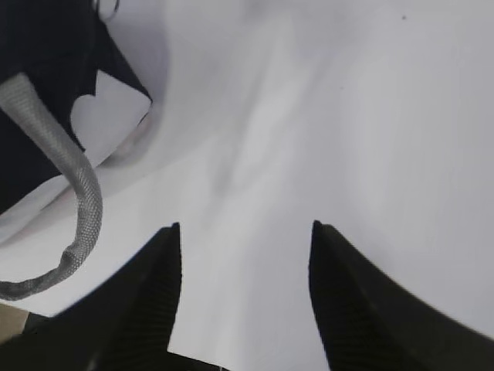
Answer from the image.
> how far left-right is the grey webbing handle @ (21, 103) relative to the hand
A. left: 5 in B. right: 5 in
A
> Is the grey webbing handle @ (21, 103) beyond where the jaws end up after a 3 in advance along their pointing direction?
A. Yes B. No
A
